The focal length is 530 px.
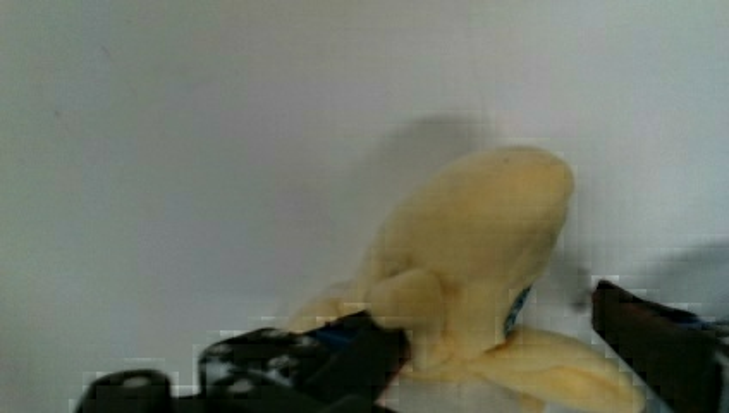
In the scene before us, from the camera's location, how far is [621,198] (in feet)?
0.517

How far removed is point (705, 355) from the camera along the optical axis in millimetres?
117

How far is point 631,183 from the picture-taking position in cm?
15.7

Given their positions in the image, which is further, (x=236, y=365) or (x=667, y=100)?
(x=667, y=100)

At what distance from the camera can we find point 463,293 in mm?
137

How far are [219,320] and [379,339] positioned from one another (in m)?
0.063

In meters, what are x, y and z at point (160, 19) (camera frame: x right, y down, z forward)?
(-0.066, -0.056, 0.165)

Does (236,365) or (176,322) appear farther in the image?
(176,322)

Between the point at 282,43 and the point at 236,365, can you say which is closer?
the point at 236,365

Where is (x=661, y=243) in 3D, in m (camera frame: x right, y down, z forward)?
(0.085, 0.013, 0.157)

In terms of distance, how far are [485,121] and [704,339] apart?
0.260ft

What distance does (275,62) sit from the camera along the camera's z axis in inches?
6.44

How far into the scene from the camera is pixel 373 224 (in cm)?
16.3

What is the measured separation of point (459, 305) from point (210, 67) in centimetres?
10.3

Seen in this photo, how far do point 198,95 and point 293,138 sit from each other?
0.106ft

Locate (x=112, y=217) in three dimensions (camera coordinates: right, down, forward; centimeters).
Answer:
(-8.1, 0.5, 16.7)

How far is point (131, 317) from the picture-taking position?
164mm

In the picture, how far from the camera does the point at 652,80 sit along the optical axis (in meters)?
0.156

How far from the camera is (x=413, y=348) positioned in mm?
137

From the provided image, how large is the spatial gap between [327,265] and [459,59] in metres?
0.074

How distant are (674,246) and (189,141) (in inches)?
5.91
